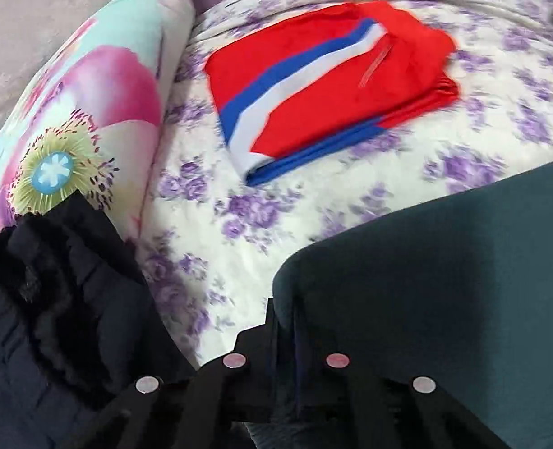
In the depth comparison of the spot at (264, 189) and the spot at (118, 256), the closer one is the spot at (118, 256).
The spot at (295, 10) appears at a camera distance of 28 centimetres.
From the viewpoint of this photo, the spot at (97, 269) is 13 centimetres away.
